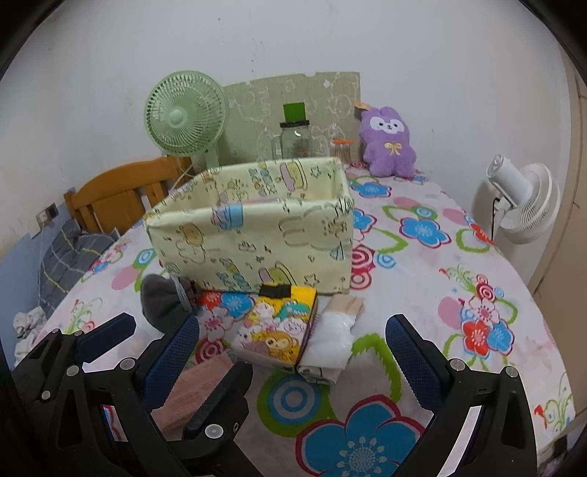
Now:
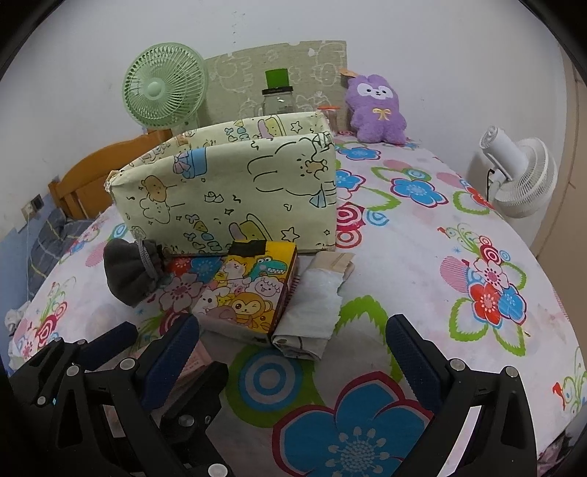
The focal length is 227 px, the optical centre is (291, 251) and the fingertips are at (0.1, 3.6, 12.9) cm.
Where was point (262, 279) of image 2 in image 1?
[290, 320]
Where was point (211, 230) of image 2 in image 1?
[242, 273]
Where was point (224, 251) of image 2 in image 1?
[252, 290]
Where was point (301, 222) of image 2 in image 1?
[321, 270]
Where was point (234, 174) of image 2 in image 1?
[267, 230]
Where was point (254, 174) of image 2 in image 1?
[284, 232]
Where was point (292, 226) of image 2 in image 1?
[314, 273]
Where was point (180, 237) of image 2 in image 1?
[213, 276]
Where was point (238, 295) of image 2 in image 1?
[269, 332]
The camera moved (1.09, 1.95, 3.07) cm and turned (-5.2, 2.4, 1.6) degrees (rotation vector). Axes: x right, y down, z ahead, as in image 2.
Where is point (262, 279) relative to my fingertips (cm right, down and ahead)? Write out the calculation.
Same point in image 1: (290, 320)
Lens distortion: small
Without the rotation = (290, 320) rotated by (5.2, -2.4, -1.6) degrees = (282, 298)
Shift in x = 282 - 262 = 20 px
Pixels from centre = 282 - 291 = -9 px
Depth = (focal length * move right - pixels from centre * move ahead) / shift = (227 * 1.09 - (-9) * 3.07) / 20 = (247.43 - (-27.63)) / 20 = 275.06 / 20 = 13.8 cm
Right of the camera = (x - centre x) * depth / focal length = (262 - 291) * 13.8 / 227 = -1.8 cm
Down from the camera = (y - centre y) * depth / focal length = (279 - 251) * 13.8 / 227 = 1.7 cm
Offset = (right, down, depth) - fingertips = (-1.8, 1.7, 13.8) - (0.1, 3.6, 12.9) = (-1.9, -1.9, 0.9) cm
Between the fingers? maybe
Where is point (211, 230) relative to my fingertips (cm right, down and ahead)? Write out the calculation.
Same point in image 1: (242, 273)
Lens distortion: small
Without the rotation = (242, 273) rotated by (5.2, -2.4, -1.6) degrees = (233, 254)
Shift in y = 254 - 230 = 24 px
Pixels from centre = 254 - 251 = 3 px
Depth = (focal length * move down - pixels from centre * move ahead) / shift = (227 * 1.95 - 3 * 3.07) / 24 = (442.65 - 9.21) / 24 = 433.44 / 24 = 18.1 cm
Right of the camera ≈ -6.7 cm
Down from the camera ≈ -1.7 cm
Offset = (right, down, depth) - fingertips = (-6.7, -1.7, 18.1) - (0.1, 3.6, 12.9) = (-6.8, -5.3, 5.2) cm
Between the fingers? no
